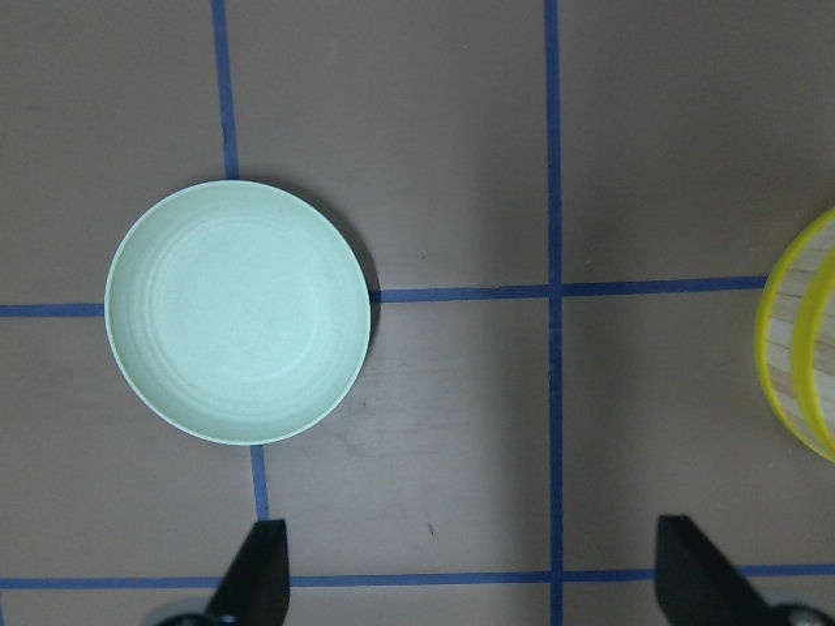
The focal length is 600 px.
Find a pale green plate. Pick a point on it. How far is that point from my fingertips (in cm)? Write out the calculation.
Where the fingertips would meet: at (467, 531), depth ≈ 16.0 cm
Pale green plate: at (239, 309), depth ≈ 47.3 cm
Forward = object depth - fingertip depth = 47.3 - 16.0 = 31.3 cm
Right of the fingertips ≈ -15.6 cm
Down from the fingertips ≈ -6.0 cm
Distance = √(forward² + right² + down²) = √(31.3² + (-15.6)² + (-6.0)²) = 35.5 cm
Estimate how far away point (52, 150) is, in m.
0.463
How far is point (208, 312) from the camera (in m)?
0.474
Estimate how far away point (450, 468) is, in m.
0.492
